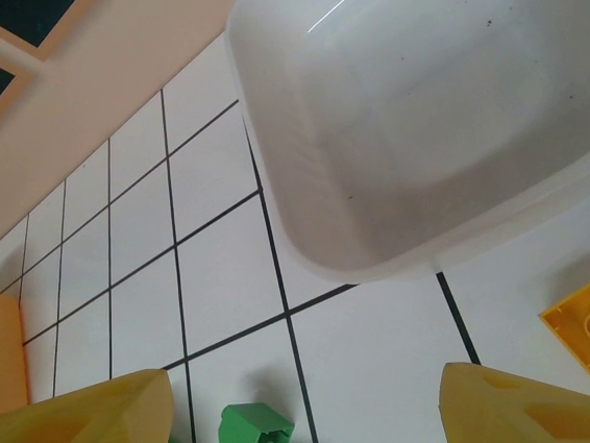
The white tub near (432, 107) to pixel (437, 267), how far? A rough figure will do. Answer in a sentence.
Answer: I get 10 centimeters.
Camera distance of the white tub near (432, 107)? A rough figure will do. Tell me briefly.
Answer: Around 25 centimeters.
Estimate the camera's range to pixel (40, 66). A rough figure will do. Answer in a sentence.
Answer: I'd say 40 centimeters.
